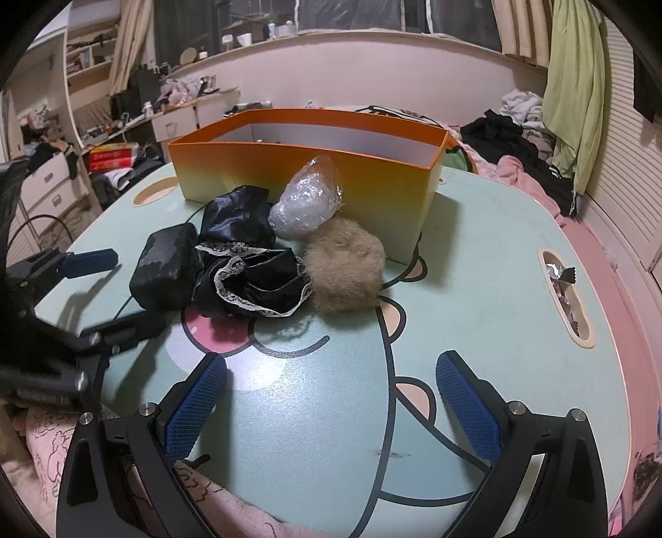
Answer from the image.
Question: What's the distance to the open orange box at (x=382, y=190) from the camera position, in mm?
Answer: Approx. 133 millimetres

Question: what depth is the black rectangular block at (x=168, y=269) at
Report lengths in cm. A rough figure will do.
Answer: Approx. 12 centimetres

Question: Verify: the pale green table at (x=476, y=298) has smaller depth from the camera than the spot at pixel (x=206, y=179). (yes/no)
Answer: Yes

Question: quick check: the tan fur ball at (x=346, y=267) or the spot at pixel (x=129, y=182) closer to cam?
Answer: The tan fur ball at (x=346, y=267)

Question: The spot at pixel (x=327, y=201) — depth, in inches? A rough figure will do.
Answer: Approx. 5 inches

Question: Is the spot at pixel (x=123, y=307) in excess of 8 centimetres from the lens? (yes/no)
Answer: Yes

